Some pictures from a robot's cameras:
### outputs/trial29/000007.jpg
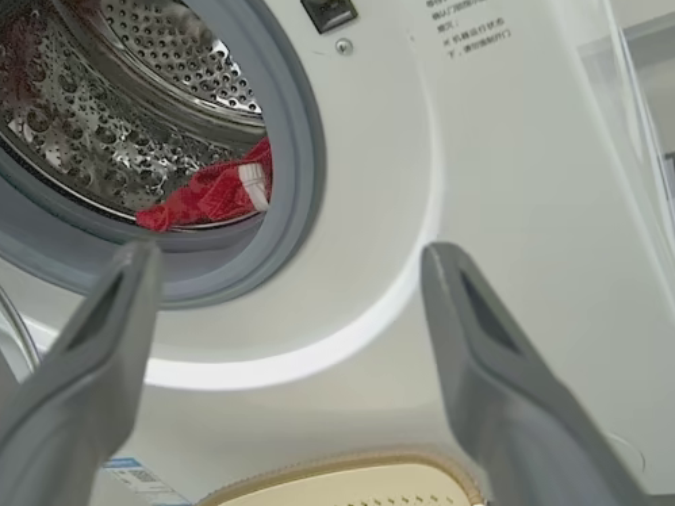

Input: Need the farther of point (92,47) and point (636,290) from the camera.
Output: point (92,47)
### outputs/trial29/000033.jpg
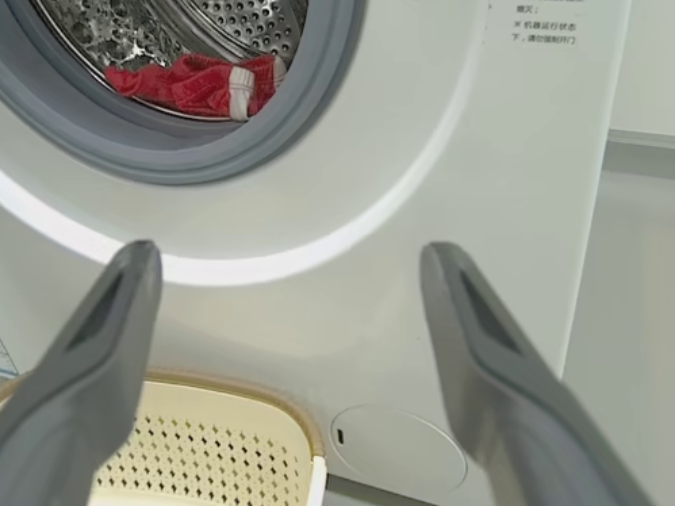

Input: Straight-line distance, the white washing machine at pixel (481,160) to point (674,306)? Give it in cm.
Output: 53.3
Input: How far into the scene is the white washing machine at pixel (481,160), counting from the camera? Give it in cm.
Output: 37.3
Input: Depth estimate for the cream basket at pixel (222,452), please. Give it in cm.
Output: 55.7
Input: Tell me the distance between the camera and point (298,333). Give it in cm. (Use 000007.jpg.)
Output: 49.2
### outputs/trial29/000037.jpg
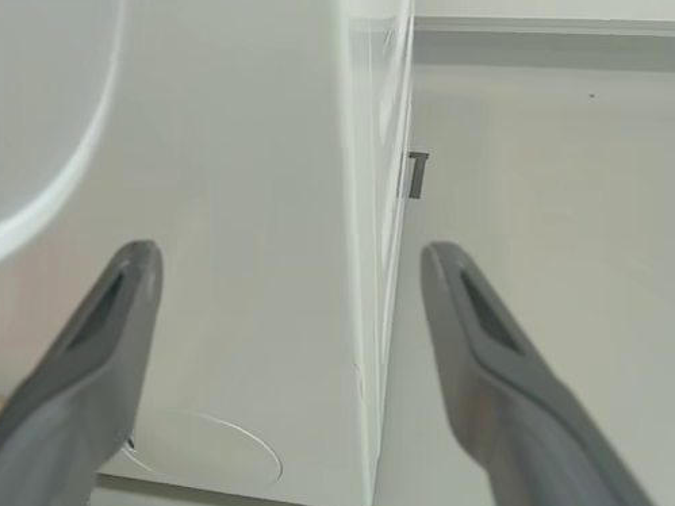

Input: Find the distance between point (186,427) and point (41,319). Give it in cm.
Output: 11.4
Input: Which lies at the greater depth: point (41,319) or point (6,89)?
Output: point (41,319)
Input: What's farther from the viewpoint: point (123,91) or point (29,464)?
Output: point (123,91)
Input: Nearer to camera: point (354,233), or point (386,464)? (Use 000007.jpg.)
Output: point (354,233)
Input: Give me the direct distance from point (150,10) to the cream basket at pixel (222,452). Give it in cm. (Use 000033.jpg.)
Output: 53.1
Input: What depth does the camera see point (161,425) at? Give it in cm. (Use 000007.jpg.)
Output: 59.4
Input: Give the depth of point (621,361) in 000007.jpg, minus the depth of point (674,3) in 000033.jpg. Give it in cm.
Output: -42.2
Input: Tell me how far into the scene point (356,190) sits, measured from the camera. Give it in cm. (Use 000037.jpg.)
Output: 27.3
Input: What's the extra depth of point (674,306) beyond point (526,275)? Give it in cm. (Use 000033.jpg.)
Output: 38.9
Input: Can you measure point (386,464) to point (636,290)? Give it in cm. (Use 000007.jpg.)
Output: 23.7
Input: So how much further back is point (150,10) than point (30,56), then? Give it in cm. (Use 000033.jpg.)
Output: 27.5
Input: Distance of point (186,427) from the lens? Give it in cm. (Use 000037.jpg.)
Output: 40.2
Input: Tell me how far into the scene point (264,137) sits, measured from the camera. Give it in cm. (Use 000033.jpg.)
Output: 42.5
